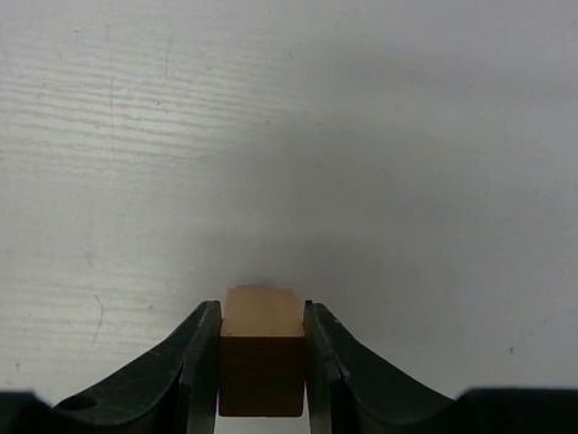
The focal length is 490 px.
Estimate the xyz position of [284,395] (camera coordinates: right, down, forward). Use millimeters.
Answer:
(-1, 50, 134)

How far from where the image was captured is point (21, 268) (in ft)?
0.583

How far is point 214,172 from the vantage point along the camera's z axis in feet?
0.594

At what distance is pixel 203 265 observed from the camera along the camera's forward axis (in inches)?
7.28

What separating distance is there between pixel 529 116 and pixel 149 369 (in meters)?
0.169

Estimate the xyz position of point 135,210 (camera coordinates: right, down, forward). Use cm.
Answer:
(-5.7, -0.2, 18.0)

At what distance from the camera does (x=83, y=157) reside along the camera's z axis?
0.575 ft

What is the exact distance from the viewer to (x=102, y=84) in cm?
17.3

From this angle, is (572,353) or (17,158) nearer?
(17,158)

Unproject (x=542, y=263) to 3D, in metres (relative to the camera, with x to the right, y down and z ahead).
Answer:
(0.102, 0.019, 0.199)

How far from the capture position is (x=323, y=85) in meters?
0.181

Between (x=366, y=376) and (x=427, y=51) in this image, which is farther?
(x=427, y=51)

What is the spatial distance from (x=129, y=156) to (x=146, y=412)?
0.426 feet

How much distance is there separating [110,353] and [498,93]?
0.586 ft

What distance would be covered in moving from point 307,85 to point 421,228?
6.9 centimetres

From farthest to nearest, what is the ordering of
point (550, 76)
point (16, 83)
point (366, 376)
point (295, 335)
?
point (550, 76), point (16, 83), point (295, 335), point (366, 376)

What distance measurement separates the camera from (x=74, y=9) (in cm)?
16.9

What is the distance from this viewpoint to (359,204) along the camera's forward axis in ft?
0.618

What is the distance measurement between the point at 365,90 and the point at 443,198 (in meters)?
0.051

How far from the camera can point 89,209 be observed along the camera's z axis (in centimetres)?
17.8

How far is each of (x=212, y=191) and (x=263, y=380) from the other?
77 millimetres

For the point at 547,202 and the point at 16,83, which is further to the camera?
the point at 547,202

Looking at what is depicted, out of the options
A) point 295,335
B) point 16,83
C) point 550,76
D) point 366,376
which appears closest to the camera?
point 366,376
